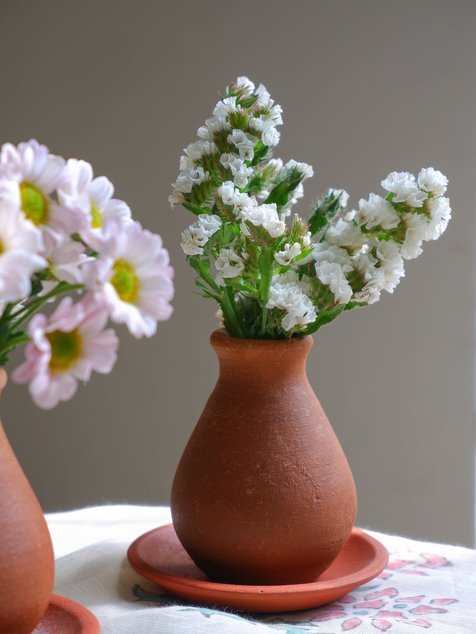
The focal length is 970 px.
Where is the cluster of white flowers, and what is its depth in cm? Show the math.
Pixel: (300, 250)
Edge pixels: (179, 175), (403, 274)
Span in the image = √((403 − 179)² + (274 − 175)²) = 245 px
Actual span ≈ 11.9 cm
Depth = focal length × actual span / span in the image = 970 × 11.9 / 245 = 47.1 cm
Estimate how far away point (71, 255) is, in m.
0.359
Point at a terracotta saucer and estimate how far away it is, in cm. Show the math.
Pixel: (205, 592)
Edge pixels: (131, 565), (376, 575)
Span in the image = √((376 − 131)² + (575 − 565)²) = 245 px
Actual span ≈ 11.7 cm
Depth = focal length × actual span / span in the image = 970 × 11.7 / 245 = 46.3 cm
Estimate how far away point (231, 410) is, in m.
0.473
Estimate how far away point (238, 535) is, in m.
0.449
